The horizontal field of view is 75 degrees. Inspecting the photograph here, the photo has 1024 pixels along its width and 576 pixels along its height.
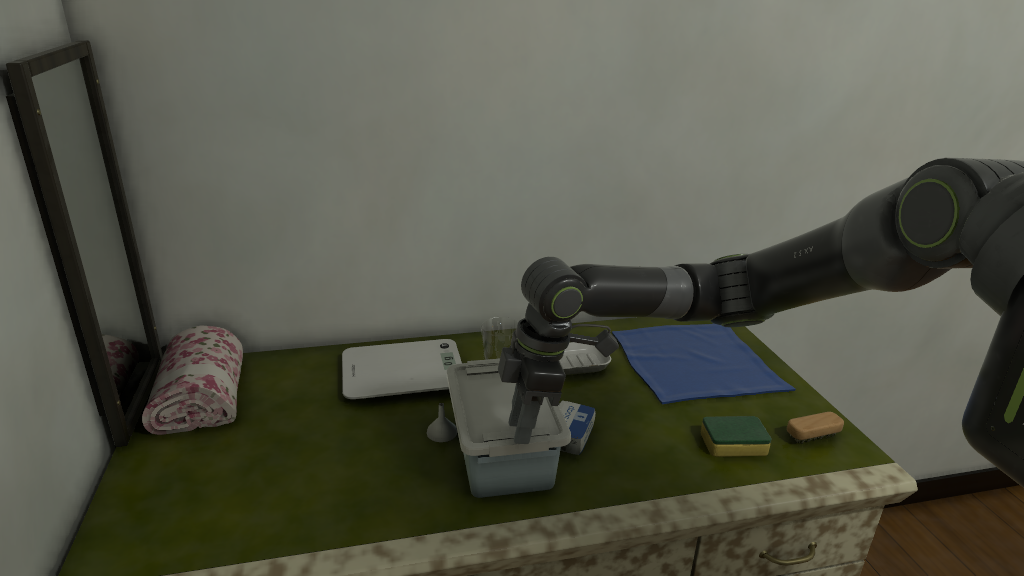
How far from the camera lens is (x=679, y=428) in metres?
1.136

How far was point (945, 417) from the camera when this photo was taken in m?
1.894

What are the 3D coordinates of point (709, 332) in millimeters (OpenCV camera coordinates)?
(420, 95, 1430)

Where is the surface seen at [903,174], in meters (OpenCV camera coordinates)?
(0.873, -0.253, 1.501)

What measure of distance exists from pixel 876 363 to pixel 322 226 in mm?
1416

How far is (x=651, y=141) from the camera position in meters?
1.328

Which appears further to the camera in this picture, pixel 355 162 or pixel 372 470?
pixel 355 162

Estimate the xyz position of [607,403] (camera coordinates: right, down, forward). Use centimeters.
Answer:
(17.0, 20.5, 119.6)

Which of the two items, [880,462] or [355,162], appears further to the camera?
[355,162]

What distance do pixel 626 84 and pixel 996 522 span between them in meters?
1.738

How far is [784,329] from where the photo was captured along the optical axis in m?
1.617

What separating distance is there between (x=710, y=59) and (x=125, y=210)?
1083 mm

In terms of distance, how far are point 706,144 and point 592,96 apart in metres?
0.269

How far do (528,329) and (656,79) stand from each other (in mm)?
673

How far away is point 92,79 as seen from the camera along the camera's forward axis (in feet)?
3.406

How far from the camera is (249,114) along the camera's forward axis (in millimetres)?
1139

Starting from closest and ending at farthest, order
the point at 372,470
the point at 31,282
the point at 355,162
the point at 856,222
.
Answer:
the point at 856,222
the point at 31,282
the point at 372,470
the point at 355,162

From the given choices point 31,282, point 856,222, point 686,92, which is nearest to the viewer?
point 856,222

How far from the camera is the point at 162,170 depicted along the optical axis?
3.759 ft

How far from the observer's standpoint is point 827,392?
5.719 feet

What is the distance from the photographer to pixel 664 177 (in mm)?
1369

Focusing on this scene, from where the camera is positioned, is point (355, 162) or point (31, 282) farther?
point (355, 162)

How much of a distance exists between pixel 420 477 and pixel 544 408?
21.3 cm
